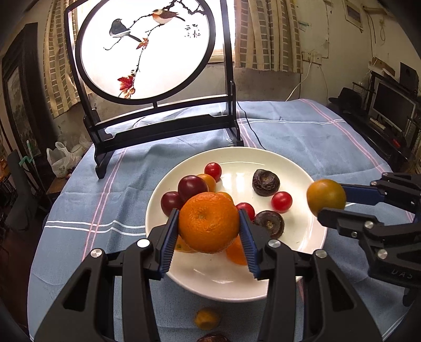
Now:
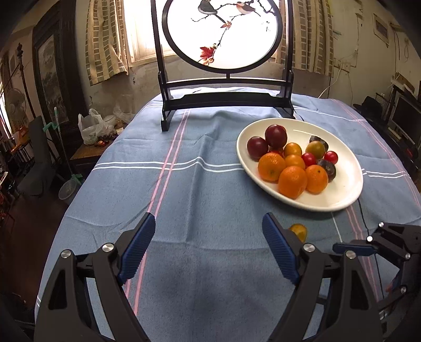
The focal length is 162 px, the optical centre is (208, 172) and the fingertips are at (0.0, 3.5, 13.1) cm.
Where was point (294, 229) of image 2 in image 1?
[198, 318]
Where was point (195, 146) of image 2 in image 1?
[118, 201]
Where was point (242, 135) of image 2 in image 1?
[161, 185]
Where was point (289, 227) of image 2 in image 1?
[196, 313]
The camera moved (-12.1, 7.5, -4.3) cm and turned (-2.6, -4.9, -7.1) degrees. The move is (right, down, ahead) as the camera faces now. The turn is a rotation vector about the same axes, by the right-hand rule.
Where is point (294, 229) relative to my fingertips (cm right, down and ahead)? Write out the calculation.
Match in image 1: (198, 318)
Lens distortion: too large to triangulate
Depth: about 16.8 cm
Right of the camera: about 10.4 cm
Down from the camera: about 6.8 cm
Offset = (right, down, depth) - fingertips = (10.4, 6.8, 16.8) - (0.0, 3.5, 13.1) = (10.4, 3.3, 3.7) cm
Between the fingers? no
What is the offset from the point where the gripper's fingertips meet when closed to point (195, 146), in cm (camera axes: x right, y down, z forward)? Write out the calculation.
Match in image 1: (118, 201)
Lens distortion: too large to triangulate
Depth: about 31.9 cm
Right of the camera: about -2.6 cm
Down from the camera: about -5.3 cm
Offset = (right, down, depth) - fingertips = (-2.6, -5.3, 31.9) - (0.0, 3.5, 13.1) = (-2.6, -8.8, 18.8) cm
Between the fingers? no
